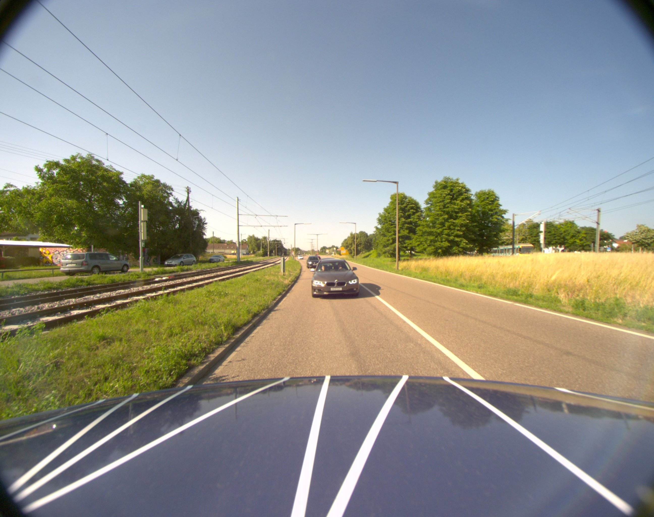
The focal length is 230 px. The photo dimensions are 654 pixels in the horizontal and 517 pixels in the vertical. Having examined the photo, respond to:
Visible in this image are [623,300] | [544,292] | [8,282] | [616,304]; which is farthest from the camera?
[8,282]

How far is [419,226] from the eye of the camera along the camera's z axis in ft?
111

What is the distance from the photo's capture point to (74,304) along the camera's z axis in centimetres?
719

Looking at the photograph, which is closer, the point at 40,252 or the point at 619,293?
the point at 619,293

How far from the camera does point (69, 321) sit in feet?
18.3

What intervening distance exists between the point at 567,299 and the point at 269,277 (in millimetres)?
12965

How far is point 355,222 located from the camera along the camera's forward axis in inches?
2054

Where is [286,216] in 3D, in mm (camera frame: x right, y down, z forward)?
(-6529, -6879, 35993)

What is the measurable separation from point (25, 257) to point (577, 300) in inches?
2040

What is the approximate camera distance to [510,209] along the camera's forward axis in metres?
29.6

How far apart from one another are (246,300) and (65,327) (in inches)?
153

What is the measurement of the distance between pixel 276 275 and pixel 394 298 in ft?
28.5

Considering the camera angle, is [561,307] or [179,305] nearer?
[179,305]

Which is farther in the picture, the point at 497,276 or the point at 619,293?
the point at 497,276

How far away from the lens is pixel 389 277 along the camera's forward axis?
1726 cm

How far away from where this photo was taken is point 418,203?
3991 centimetres

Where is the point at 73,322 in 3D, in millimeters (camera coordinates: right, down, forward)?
(-5381, 1298, 4854)

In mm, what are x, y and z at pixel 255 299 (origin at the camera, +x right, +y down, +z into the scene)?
(-2463, 1274, 7744)

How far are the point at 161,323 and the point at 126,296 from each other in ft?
20.2

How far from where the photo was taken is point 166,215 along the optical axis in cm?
3456

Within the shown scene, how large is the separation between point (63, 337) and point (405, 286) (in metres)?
11.7

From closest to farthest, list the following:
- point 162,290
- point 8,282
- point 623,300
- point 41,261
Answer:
point 623,300
point 162,290
point 8,282
point 41,261

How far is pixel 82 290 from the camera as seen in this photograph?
10.2 meters
